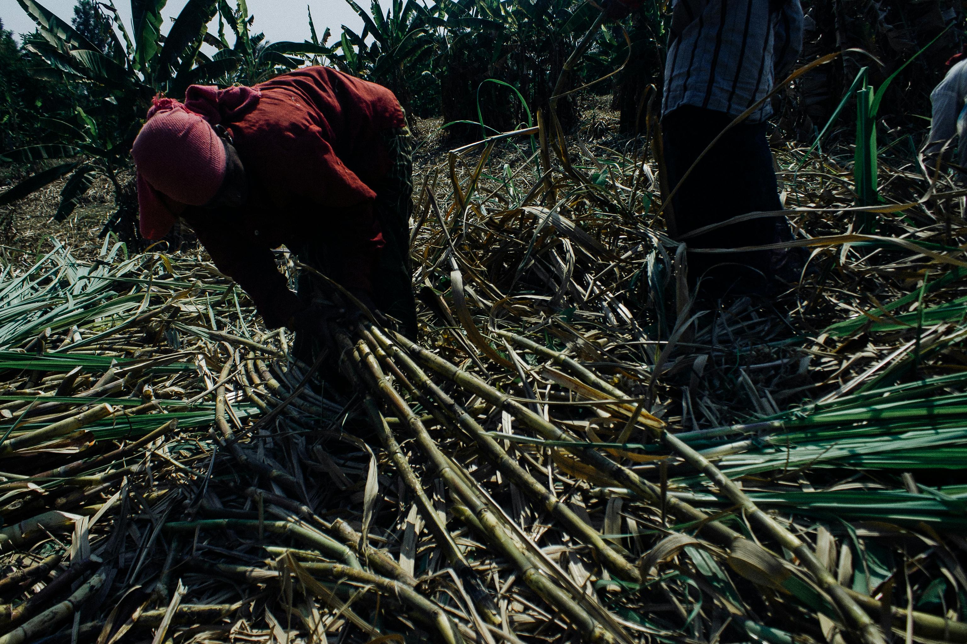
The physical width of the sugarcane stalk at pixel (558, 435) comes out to three centimetres.
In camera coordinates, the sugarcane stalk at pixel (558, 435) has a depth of one hundred forty-one centimetres.
